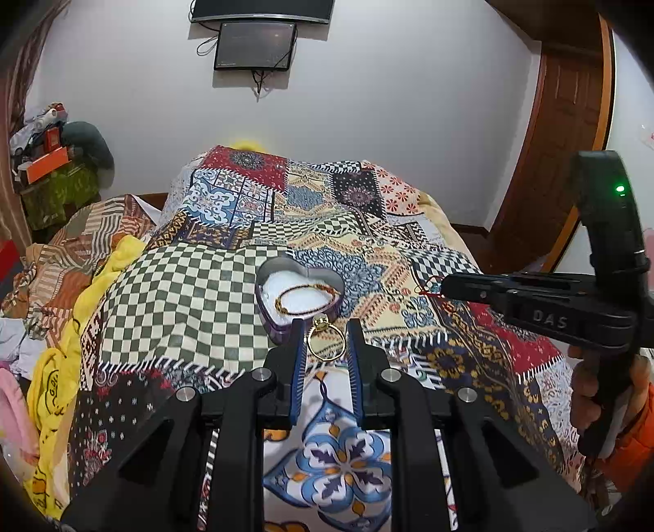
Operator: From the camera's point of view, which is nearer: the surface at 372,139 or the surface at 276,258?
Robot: The surface at 276,258.
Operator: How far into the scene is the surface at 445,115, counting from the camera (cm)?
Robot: 133.0 centimeters.
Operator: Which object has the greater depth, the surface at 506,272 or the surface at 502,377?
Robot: The surface at 506,272.
